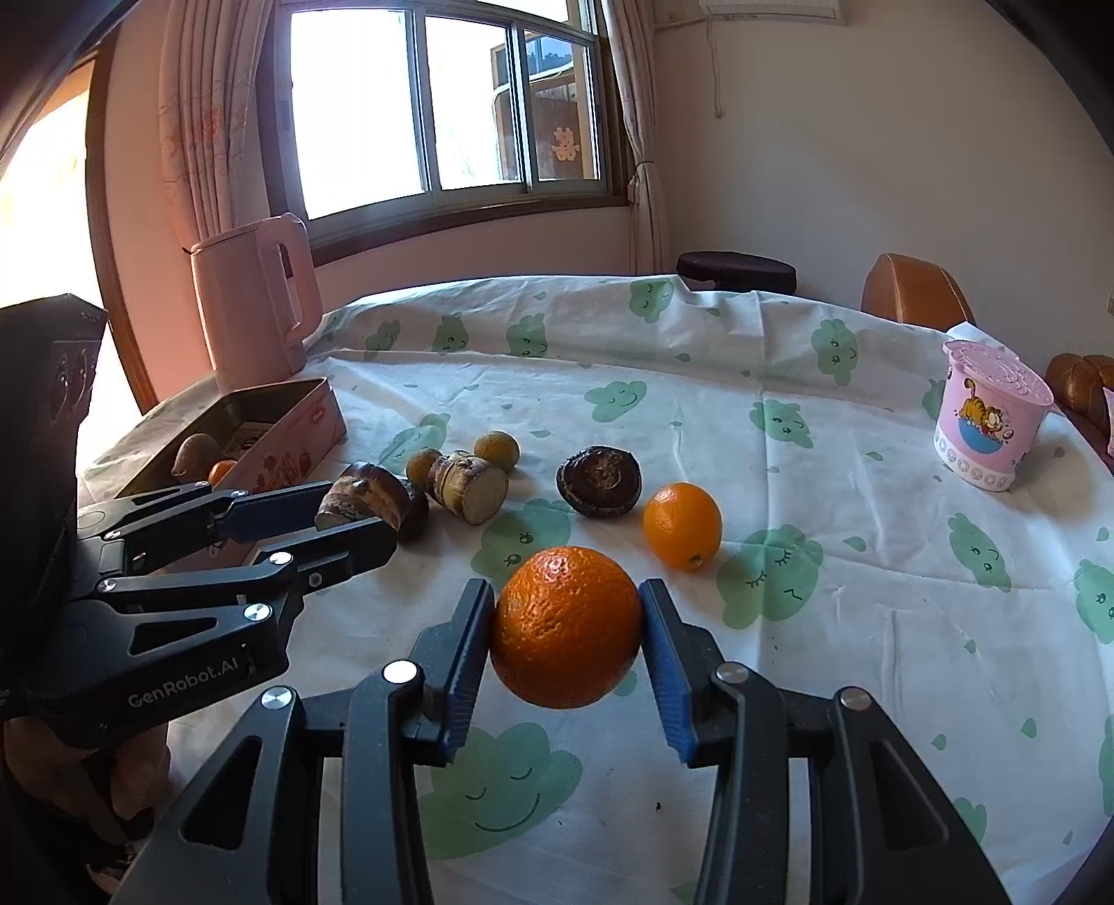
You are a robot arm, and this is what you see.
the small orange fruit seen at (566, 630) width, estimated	4 centimetres
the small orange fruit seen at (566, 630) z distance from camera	9 centimetres
